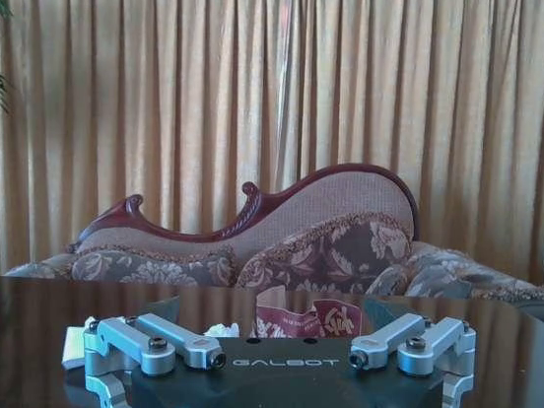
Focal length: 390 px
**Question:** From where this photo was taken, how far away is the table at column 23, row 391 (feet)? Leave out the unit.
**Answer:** 1.1

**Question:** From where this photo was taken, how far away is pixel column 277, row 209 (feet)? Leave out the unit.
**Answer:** 6.1

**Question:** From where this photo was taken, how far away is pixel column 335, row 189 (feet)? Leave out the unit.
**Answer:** 6.0

